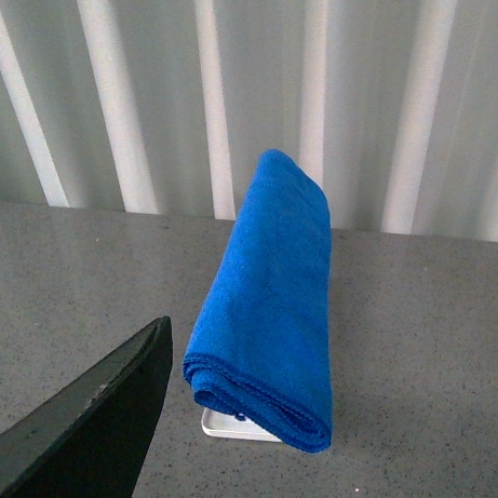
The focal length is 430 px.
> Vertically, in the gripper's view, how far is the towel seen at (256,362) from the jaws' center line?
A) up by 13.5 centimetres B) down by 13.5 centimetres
B
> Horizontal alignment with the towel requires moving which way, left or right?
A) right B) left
B
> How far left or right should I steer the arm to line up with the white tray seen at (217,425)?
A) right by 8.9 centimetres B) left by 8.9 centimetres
B
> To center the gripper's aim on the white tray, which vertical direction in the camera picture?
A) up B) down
B
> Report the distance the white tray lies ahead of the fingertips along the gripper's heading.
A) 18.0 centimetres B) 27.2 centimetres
A
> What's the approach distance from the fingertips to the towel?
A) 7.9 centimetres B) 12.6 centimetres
B
